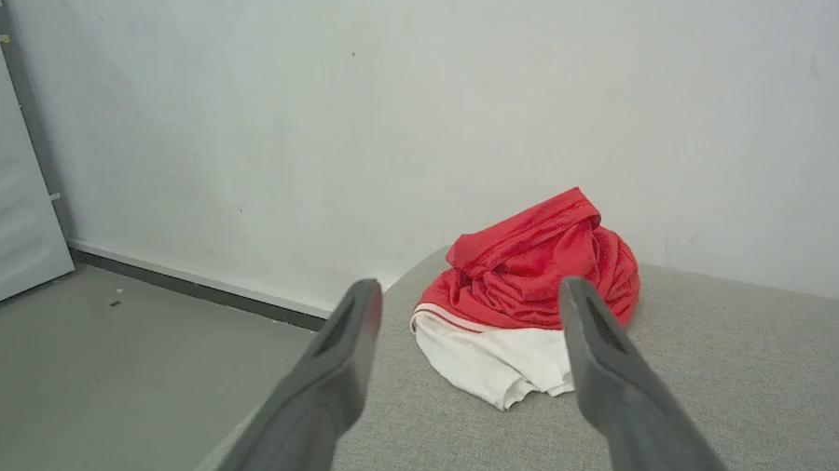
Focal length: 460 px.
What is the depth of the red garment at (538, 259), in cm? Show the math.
True span ~ 16.0 cm
Edge pixels: (451, 264), (632, 254)
Span in pixels = sqrt((632 - 451)**2 + (264 - 254)**2) = 181 px
Depth = focal length * true span / span in pixels = 460 * 16.0 / 181 = 40.7 cm
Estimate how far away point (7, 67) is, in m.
1.045
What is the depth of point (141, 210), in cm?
109.2
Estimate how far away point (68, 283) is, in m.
1.217
